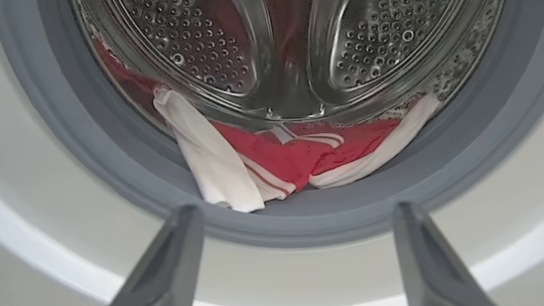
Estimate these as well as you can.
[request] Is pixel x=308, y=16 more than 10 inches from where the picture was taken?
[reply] yes
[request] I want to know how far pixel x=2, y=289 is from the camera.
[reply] about 12.9 inches
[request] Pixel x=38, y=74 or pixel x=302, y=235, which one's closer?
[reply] pixel x=38, y=74
